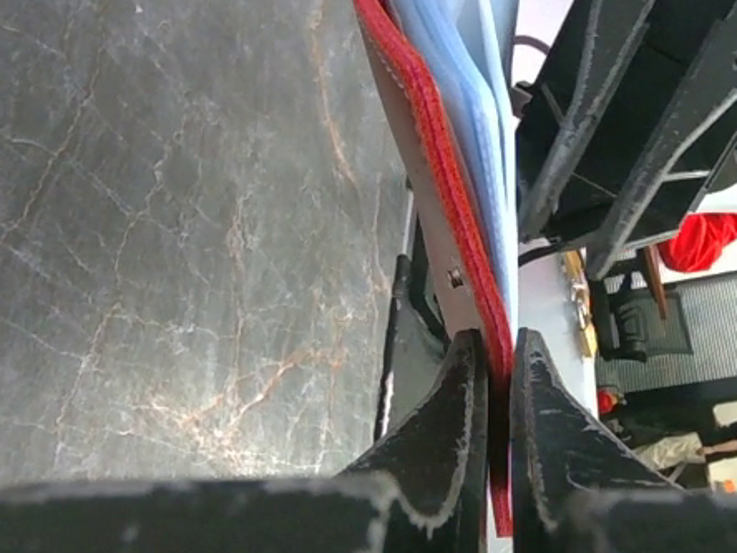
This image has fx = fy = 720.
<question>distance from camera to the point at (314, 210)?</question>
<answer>13.2in</answer>
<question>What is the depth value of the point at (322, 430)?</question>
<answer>12.0in</answer>
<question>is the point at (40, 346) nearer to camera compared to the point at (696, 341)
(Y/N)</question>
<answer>Y</answer>
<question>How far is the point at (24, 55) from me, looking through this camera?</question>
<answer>8.1in</answer>
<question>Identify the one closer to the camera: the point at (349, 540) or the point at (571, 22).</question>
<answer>the point at (349, 540)</answer>
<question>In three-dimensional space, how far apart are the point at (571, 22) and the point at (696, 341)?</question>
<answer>178.1in</answer>
